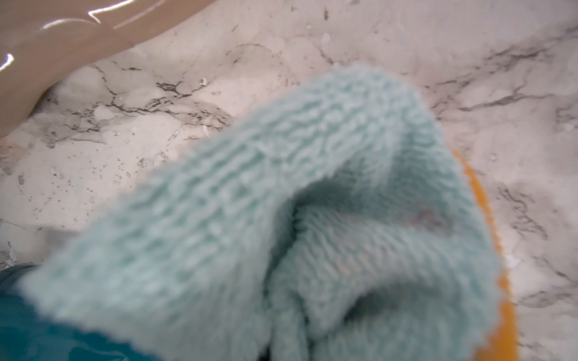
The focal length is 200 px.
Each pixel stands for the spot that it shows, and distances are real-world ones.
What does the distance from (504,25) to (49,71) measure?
259 mm

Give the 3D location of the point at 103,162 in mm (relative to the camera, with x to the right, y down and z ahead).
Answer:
(-133, -11, 145)

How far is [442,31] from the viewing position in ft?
0.367

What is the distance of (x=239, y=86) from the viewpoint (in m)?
0.128

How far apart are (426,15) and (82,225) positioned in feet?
0.871

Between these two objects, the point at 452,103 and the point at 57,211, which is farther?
the point at 57,211

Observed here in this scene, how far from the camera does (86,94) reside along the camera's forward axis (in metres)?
0.139

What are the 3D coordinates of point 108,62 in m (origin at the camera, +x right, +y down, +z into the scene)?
(-0.120, -0.073, 0.134)

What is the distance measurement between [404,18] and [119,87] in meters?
0.181

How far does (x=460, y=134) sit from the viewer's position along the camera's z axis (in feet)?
0.390

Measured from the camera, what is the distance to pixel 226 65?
0.127m

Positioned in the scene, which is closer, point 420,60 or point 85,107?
point 420,60

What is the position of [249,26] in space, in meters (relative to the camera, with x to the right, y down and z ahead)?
(-0.024, -0.086, 0.122)

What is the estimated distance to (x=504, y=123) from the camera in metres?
0.115

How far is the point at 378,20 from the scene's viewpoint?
11.4cm

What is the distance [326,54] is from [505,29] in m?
0.095

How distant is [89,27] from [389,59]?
0.558 ft

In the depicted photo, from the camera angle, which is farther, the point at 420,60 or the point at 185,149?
the point at 185,149

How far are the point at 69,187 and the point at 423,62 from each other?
253mm

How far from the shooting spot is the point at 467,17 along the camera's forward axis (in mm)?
110

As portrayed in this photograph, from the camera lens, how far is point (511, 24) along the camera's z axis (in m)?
0.108
